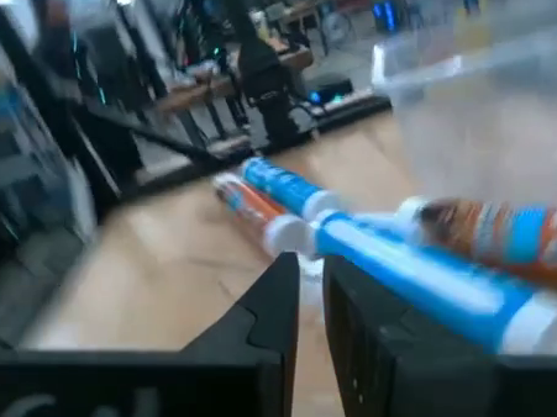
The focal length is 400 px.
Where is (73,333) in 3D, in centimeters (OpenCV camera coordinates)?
(-22.9, 14.0, 44.1)

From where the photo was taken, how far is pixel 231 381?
0.035 metres

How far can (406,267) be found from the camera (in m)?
0.284

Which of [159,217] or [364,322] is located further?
[159,217]

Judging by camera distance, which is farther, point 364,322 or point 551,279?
point 551,279

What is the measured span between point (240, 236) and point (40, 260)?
424mm

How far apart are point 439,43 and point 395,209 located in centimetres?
19.7

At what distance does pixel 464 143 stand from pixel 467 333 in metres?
0.159

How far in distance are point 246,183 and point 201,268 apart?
0.414 ft

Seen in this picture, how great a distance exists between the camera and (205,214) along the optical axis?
60.0cm

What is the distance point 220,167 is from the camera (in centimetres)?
74.1

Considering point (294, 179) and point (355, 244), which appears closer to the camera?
point (355, 244)

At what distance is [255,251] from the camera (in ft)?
1.499

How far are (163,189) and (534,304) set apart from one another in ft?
2.179

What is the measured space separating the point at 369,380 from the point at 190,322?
0.329m

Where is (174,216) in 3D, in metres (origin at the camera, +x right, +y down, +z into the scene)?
(-0.165, 0.013, 0.636)

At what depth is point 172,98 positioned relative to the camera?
1.910m

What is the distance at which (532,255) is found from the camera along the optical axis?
272mm

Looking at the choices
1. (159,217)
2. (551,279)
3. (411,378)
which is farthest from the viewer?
(159,217)

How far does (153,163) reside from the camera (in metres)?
0.778

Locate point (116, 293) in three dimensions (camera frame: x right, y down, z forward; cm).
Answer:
(-19.9, 10.4, 48.7)

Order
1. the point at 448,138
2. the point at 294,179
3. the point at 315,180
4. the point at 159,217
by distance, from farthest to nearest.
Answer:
the point at 159,217, the point at 315,180, the point at 294,179, the point at 448,138

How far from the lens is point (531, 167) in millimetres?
321
